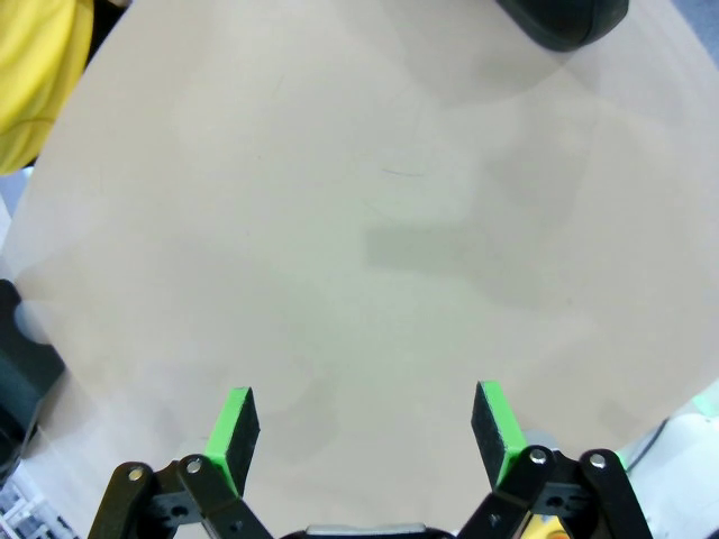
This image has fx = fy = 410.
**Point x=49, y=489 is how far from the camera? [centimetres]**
57.0 centimetres

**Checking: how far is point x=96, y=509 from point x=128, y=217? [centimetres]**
55.5 centimetres

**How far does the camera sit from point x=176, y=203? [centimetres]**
32.1 centimetres

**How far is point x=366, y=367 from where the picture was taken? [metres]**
0.317 metres

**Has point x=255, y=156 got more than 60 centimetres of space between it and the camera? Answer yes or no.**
no

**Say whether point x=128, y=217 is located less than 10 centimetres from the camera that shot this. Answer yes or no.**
no

